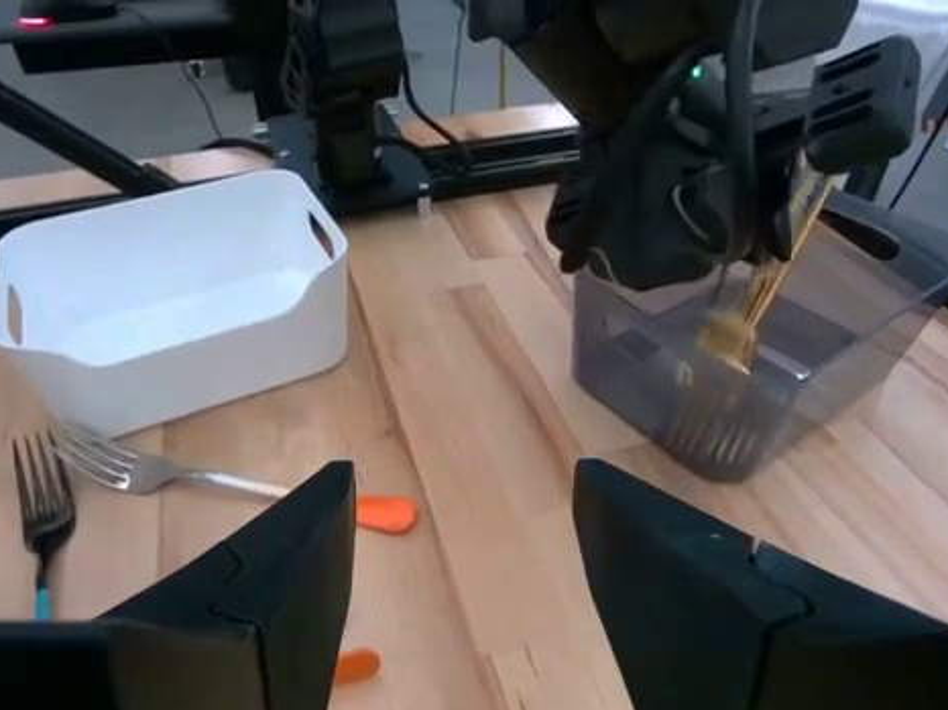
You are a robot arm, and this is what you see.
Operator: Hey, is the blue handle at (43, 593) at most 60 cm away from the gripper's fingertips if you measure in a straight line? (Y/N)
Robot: Y.
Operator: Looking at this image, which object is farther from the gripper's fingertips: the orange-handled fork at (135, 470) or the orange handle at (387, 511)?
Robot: orange-handled fork
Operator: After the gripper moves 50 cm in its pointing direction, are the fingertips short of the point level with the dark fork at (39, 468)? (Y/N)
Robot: N.
